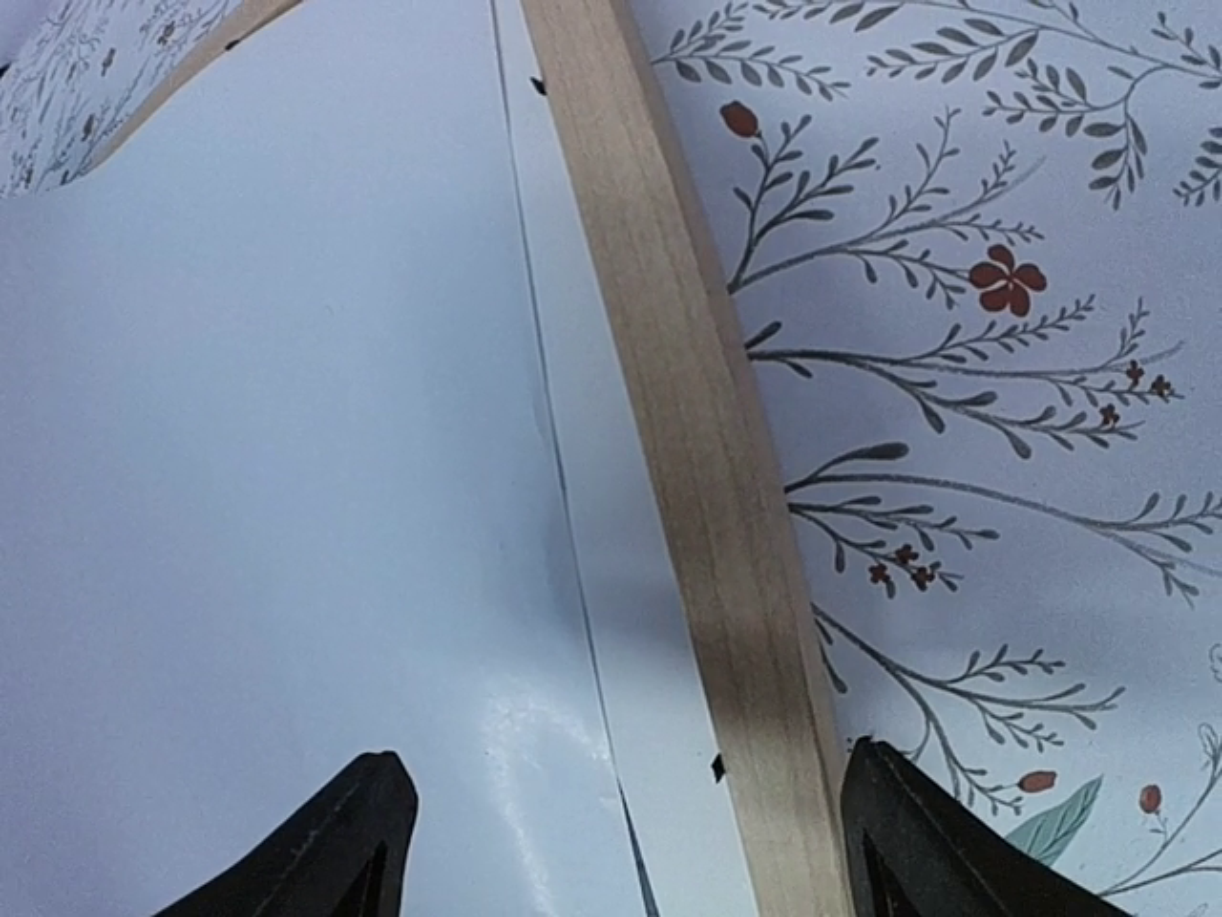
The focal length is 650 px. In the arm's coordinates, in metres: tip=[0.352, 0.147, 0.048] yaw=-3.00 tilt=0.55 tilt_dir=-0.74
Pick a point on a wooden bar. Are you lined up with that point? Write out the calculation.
Wooden bar: pixel (707, 438)
Going straight down, the gripper lands at: (689, 700)
Error right in the image ≈ 0.006 m
Error up in the image ≈ 0.055 m
Image right, in the arm's axes = (cos(yaw), sin(yaw)) = (cos(-3.00), sin(-3.00)) = (-0.990, -0.141)
Image up, in the arm's axes = (-sin(yaw), cos(yaw)) = (0.141, -0.990)
Move = error right × image right + error up × image up = 0.006 × (-0.990, -0.141) + 0.055 × (0.141, -0.990) = (0.002, -0.055) m
New position = tip + move = (0.352, 0.147) + (0.002, -0.055) = (0.354, 0.092) m
Length of the move = √(0.002² + (-0.055)²) = 0.055 m
Lined up (within 0.02 m)? 0.055 ≥ 0.02, so no
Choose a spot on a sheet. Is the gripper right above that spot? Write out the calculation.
Sheet: pixel (961, 191)
Going straight down, the gripper lands at: (689, 700)
Error right in the image ≈ 0.058 m
Error up in the image ≈ 0.102 m
Image right, in the arm's axes = (cos(yaw), sin(yaw)) = (cos(-3.00), sin(-3.00)) = (-0.990, -0.141)
Image up, in the arm's axes = (-sin(yaw), cos(yaw)) = (0.141, -0.990)
Move = error right × image right + error up × image up = 0.058 × (-0.990, -0.141) + 0.102 × (0.141, -0.990) = (-0.043, -0.109) m
New position = tip + move = (0.352, 0.147) + (-0.043, -0.109) = (0.309, 0.038) m
Length of the move = √((-0.043)² + (-0.109)²) = 0.117 m
Lined up (within 0.02 m)? 0.117 ≥ 0.02, so no
